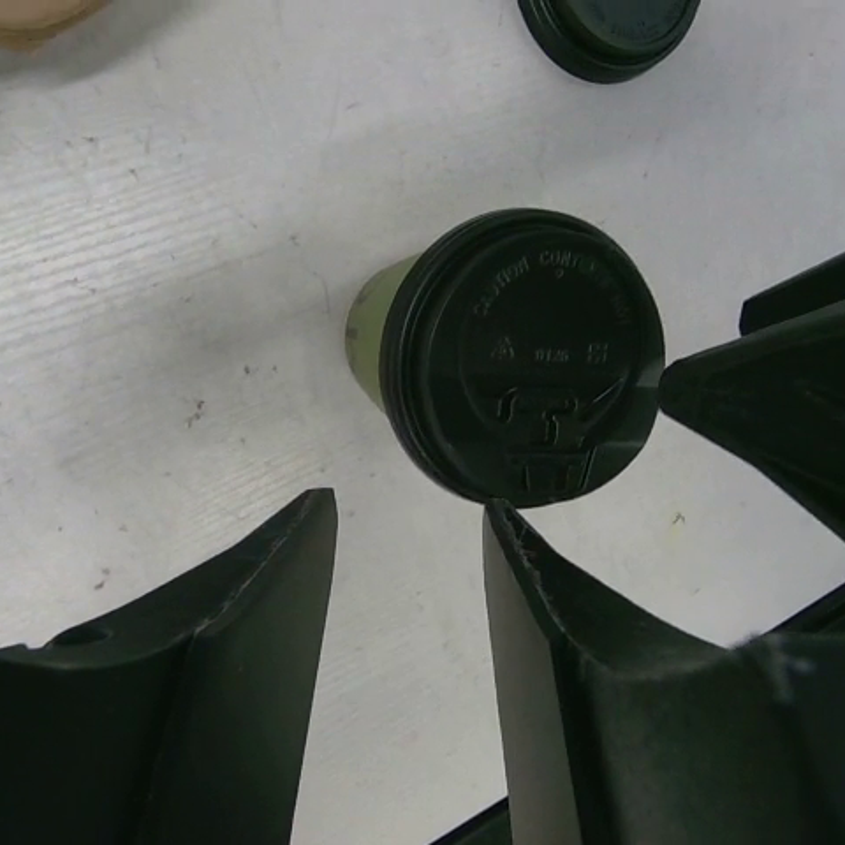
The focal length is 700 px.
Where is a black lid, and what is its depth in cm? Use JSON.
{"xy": [599, 39], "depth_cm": 29.1}
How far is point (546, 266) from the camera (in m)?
0.191
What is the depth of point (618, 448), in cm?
20.6
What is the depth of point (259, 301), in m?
0.284
